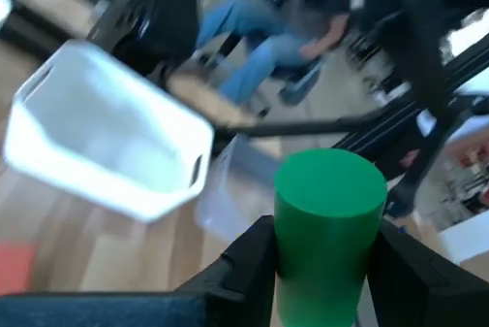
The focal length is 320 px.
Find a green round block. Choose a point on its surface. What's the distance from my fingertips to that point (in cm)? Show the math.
Where the fingertips would meet: at (320, 232), depth ≈ 11.0 cm
Green round block: at (325, 242), depth ≈ 8.0 cm
Ahead = object depth - fingertip depth = 8.0 - 11.0 = -3.0 cm
Right of the fingertips ≈ -0.1 cm
Down from the fingertips ≈ -0.3 cm
Distance = √(ahead² + right² + down²) = √((-3.0)² + (-0.1)² + (-0.3)²) = 3.0 cm
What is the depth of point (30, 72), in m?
0.387
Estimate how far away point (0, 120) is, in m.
0.332
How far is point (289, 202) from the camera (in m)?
0.080
